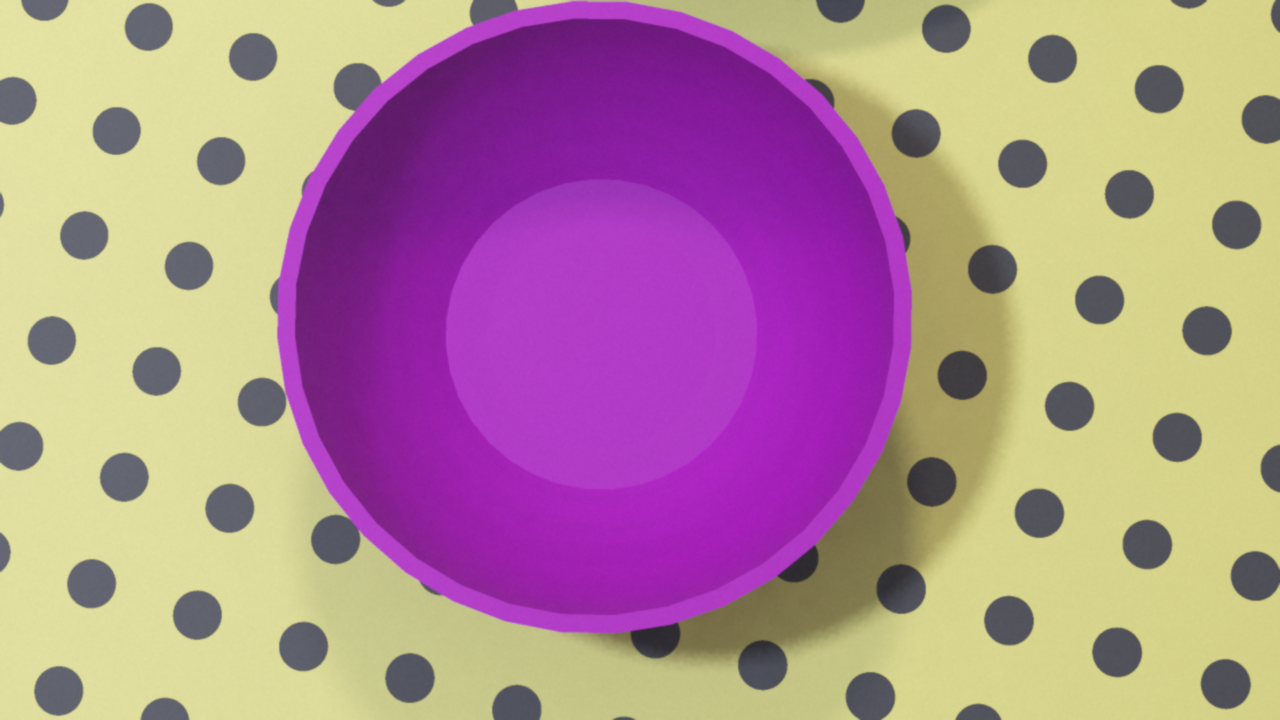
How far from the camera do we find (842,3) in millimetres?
547

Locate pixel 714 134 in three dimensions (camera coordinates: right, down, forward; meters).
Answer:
(0.013, -0.040, 0.530)

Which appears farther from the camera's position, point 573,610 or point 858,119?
point 858,119

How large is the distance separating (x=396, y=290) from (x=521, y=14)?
5.7 cm

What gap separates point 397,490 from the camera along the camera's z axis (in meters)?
0.518

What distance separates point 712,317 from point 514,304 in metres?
0.036

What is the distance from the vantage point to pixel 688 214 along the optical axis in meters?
0.540

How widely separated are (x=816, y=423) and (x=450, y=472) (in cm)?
6.5

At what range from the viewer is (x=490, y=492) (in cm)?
53.1

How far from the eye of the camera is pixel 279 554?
0.541m

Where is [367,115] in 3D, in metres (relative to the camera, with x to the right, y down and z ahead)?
(-0.046, -0.041, 0.508)

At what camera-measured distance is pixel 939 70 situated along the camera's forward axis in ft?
1.790

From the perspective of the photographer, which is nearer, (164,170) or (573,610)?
(573,610)

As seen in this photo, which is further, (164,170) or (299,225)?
(164,170)

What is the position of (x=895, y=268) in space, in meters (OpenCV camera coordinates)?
(0.043, -0.015, 0.503)

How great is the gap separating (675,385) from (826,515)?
1.96 inches

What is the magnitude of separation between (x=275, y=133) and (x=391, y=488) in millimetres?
74

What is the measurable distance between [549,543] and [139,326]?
0.282 feet

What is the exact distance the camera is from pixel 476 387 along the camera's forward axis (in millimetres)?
539

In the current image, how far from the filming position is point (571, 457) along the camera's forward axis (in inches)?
21.15

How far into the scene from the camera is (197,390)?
544 millimetres
